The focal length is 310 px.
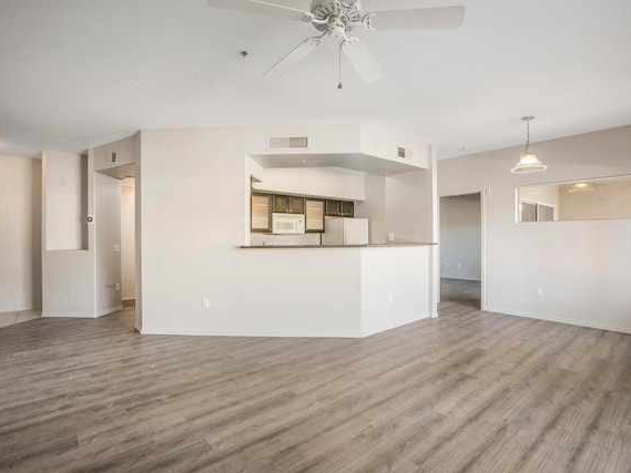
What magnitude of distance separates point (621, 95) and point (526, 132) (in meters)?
1.17

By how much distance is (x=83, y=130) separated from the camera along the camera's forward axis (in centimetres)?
432

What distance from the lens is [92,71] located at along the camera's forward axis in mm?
2801

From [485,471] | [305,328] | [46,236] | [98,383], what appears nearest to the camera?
[485,471]

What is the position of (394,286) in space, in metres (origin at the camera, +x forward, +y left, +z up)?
(4.48, -1.14, -0.72)

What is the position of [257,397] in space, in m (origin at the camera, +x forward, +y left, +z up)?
(2.52, 0.46, -1.28)

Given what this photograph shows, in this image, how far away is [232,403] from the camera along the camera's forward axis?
2.43 m

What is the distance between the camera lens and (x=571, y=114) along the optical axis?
3.68 m

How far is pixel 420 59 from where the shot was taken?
100 inches

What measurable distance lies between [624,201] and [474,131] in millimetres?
2206

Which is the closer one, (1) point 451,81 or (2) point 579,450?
(2) point 579,450

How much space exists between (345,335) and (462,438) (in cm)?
212

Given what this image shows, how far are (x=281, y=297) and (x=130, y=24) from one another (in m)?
3.07

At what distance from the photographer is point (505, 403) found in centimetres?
236

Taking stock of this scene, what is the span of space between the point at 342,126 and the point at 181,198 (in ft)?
7.64

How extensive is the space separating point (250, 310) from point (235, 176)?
1777 millimetres

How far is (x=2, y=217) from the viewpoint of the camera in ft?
18.4

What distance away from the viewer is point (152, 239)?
13.9 ft

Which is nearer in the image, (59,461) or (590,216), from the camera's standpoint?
(59,461)

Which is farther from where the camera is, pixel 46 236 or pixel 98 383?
pixel 46 236

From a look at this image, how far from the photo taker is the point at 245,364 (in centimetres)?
316

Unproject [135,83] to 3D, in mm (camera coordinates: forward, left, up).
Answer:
(3016, 1688, 1443)

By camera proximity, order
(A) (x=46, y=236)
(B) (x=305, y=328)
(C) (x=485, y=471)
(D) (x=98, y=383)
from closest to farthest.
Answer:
(C) (x=485, y=471) < (D) (x=98, y=383) < (B) (x=305, y=328) < (A) (x=46, y=236)
